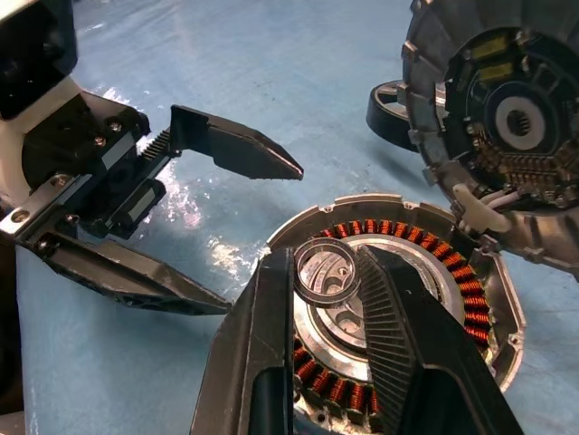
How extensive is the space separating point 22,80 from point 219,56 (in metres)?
0.255

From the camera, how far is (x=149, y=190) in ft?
0.589

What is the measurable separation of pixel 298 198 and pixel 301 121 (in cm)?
7.6

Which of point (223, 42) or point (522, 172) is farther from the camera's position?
point (223, 42)

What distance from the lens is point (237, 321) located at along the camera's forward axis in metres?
0.071

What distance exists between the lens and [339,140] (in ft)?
0.770

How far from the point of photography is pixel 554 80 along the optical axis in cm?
8.4

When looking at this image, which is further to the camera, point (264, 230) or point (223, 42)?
point (223, 42)

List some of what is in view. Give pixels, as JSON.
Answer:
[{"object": "small silver ring", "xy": [318, 291]}]

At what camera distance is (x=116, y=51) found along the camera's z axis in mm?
422

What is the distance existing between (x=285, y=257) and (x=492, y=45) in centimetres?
7.7

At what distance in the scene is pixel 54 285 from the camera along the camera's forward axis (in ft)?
0.656

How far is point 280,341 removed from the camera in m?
0.065

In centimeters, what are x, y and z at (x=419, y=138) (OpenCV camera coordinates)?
(5.1, -3.1, 13.6)

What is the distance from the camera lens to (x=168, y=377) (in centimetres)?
15.3

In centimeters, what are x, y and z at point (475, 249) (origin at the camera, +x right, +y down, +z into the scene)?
(7.1, 1.1, 13.3)

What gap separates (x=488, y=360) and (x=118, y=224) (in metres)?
0.160

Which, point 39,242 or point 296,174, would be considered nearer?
point 39,242
